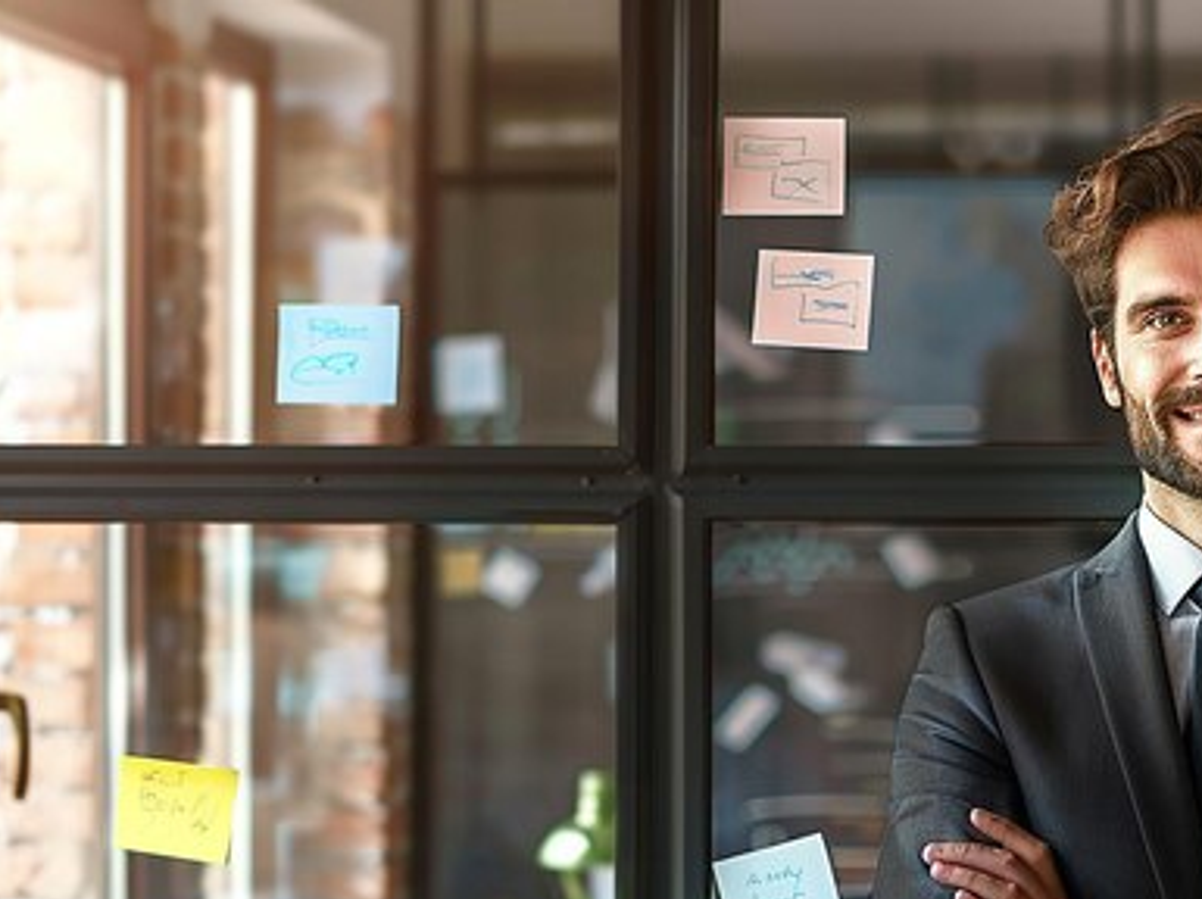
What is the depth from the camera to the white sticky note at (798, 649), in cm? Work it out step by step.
Edge pixels: (758, 652), (848, 652)
Physical size across the view ≈ 22.6 cm
Apparent size = 848 - 758 = 90 px
Focal length ≈ 2460 px
Distance from the camera = focal length × physical size / apparent size = 2460 × 22.6 / 90 = 617.7 cm
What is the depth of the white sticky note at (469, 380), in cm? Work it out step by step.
Edge pixels: (469, 334), (469, 418)
Physical size across the view ≈ 19.0 cm
Apparent size = 418 - 334 = 84 px
Distance from the camera = focal length × physical size / apparent size = 2460 × 19.0 / 84 = 556.4 cm
